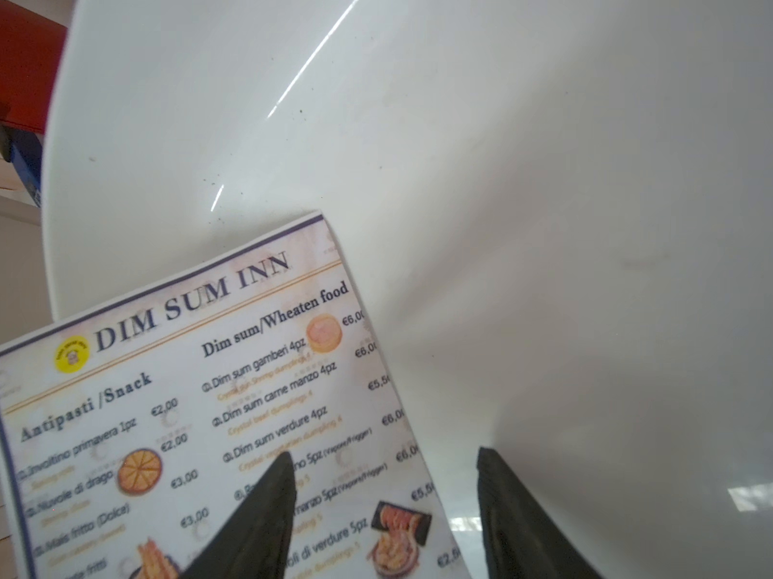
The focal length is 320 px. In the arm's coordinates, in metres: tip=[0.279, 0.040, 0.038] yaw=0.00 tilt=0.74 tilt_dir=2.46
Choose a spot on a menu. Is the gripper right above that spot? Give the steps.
Menu: at (185, 400)
Where the gripper would land: (434, 434)
Error right in the image ≈ -0.081 m
Error up in the image ≈ 0.009 m
Image right, in the arm's axes = (cos(yaw), sin(yaw)) = (cos(0.00), sin(0.00)) = (1.000, 0.000)
Image up, in the arm's axes = (-sin(yaw), cos(yaw)) = (0.000, 1.000)
Move = error right × image right + error up × image up = -0.081 × (1.000, 0.000) + 0.009 × (0.000, 1.000) = (-0.081, 0.009) m
New position = tip + move = (0.279, 0.040) + (-0.081, 0.009) = (0.198, 0.049) m
Distance to move = √((-0.081)² + 0.009²) = 0.081 m
Lined up (within 0.02 m)? 0.081 ≥ 0.02, so no
